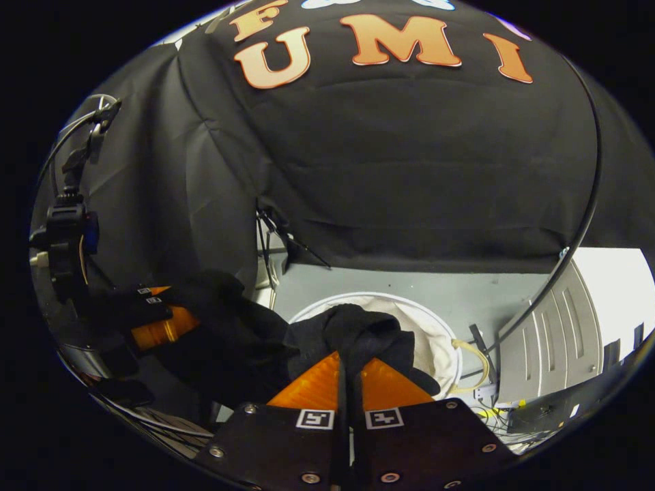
> Work out how far the round white laundry hamper seen at (442, 340) is from the camera's viewpoint.
Around 0.395 metres.
> Work out how far the point at (489, 247) is from the camera's viewpoint.
Around 0.793 metres.
> Work out how far the point at (409, 232) is from the camera's viewpoint.
Around 0.890 metres.
> Work out how far the point at (244, 103) is from the camera's viewpoint.
Around 0.712 metres.
> Work out how far the point at (480, 395) is from the camera's viewpoint.
Around 0.475 metres.
> Work out how far the point at (419, 244) is from the camera's viewpoint.
Around 0.911 metres.
> What's the depth of the point at (417, 129) in this frame?
Around 0.607 metres.
